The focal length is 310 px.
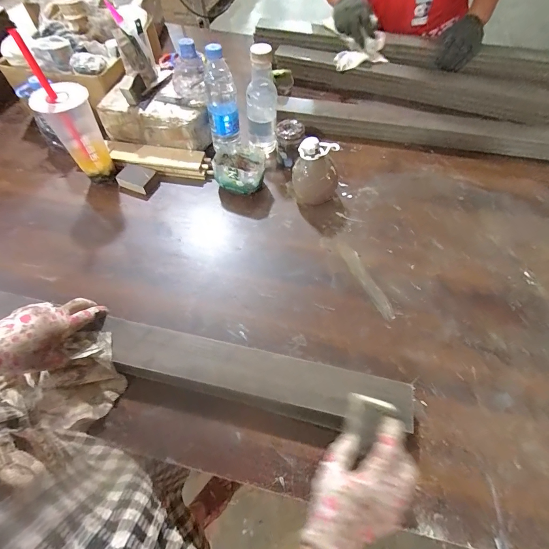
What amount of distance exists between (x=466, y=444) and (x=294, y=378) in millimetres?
252

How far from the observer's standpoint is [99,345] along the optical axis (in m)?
0.441

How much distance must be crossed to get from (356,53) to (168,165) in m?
0.572

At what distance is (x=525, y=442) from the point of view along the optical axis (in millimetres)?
420

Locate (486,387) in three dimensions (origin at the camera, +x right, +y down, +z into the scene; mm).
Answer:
(320, 170, 465)

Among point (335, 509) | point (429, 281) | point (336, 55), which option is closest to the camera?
point (335, 509)

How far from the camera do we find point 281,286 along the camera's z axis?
0.544 m

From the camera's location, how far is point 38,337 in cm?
38.3

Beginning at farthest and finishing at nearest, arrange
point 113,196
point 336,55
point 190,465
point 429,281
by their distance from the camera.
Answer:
point 336,55
point 113,196
point 429,281
point 190,465

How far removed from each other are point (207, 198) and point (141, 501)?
523 millimetres

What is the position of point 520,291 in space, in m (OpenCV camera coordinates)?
(0.437, 0.030, 0.548)

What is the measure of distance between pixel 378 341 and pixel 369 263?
5.94 inches

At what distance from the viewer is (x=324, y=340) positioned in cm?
49.4

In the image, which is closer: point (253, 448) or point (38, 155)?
point (253, 448)

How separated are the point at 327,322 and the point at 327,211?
246 mm

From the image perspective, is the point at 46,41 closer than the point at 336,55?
Yes

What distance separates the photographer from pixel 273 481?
0.403m

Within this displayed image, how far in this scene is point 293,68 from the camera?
810mm

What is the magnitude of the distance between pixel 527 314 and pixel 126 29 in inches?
35.73

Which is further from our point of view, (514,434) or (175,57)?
(175,57)

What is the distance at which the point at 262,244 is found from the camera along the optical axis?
1.967 ft

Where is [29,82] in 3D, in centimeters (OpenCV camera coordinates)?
(-50.7, -39.7, 63.8)

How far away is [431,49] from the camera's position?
2.695ft
